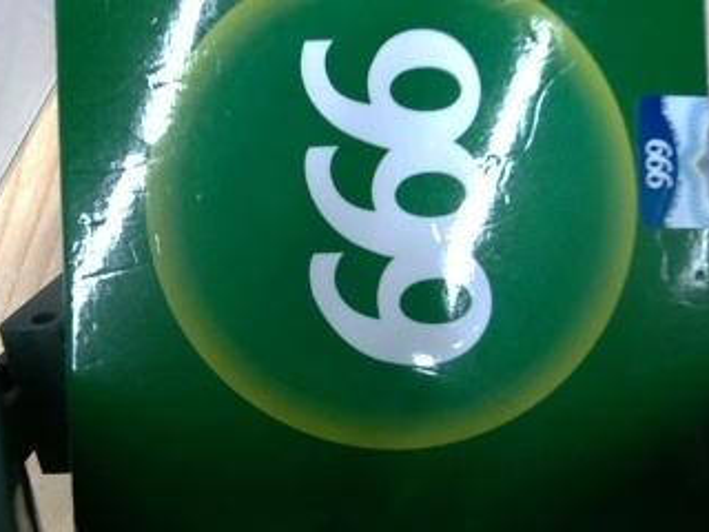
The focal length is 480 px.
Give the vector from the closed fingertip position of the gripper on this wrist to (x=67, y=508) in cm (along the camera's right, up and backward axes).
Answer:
(-7.6, -5.4, -0.1)

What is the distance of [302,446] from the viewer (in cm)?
6.4

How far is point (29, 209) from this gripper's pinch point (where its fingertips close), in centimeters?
9.4

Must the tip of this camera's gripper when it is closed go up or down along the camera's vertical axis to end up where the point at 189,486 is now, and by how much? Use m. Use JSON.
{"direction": "down", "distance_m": 0.023}

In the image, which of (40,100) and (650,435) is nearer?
(650,435)

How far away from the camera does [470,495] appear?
0.065 metres

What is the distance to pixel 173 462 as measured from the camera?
6.3cm

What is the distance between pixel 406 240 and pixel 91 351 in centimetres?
4.5

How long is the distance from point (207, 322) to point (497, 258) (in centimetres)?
4.0

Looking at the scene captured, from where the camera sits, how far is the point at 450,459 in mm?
65

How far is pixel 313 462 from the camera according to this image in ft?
0.211

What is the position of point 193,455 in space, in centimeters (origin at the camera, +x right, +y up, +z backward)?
(-2.2, -2.6, -6.4)

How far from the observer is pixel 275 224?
0.065 m

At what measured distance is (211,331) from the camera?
0.064m

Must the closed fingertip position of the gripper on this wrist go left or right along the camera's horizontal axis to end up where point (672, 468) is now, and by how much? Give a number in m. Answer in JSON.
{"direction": "right", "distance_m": 0.039}

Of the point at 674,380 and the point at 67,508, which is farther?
the point at 67,508

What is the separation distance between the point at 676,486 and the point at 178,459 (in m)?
0.068

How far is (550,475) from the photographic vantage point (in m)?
0.066

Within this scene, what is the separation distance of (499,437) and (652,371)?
0.023m

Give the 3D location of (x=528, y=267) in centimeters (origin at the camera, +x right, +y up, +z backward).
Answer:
(2.4, 0.0, -6.7)

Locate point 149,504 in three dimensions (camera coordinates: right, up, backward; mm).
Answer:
(-28, -32, -63)

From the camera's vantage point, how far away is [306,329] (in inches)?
2.55

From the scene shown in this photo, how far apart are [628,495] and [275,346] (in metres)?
0.052

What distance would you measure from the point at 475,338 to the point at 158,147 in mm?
50
